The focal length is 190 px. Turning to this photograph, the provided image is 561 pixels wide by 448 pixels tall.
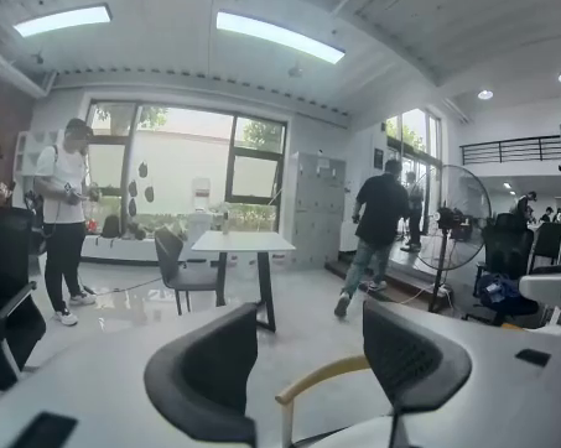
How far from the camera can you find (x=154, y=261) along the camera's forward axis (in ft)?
10.622

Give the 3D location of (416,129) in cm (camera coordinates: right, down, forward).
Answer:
(479.7, -340.0, 518.3)

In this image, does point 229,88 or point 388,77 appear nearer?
point 388,77

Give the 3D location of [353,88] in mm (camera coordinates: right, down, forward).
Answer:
(1239, -2443, 2730)

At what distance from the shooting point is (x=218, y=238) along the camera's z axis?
1829 millimetres

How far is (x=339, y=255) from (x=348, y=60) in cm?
360.3

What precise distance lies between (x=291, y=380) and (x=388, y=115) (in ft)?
13.639

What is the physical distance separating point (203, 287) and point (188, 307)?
0.664 m

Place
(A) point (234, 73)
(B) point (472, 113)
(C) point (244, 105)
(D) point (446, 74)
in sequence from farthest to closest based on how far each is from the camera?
(B) point (472, 113)
(C) point (244, 105)
(A) point (234, 73)
(D) point (446, 74)

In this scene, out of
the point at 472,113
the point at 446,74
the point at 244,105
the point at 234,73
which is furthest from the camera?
the point at 472,113

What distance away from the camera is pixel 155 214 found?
11.216 feet

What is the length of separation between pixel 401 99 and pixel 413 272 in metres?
3.063

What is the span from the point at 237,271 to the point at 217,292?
161.6 centimetres

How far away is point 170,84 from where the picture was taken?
2.679 meters

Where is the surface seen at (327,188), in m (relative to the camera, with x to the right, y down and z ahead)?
(0.892, -0.678, 3.494)

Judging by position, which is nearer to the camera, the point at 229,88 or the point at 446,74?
the point at 446,74

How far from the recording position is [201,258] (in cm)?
318.0

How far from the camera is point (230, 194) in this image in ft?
12.599

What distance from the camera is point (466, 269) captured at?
188.5 centimetres

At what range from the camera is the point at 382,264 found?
2.270 m

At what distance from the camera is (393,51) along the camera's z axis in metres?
1.445

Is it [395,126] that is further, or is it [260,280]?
[395,126]

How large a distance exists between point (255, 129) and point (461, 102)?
8.241m
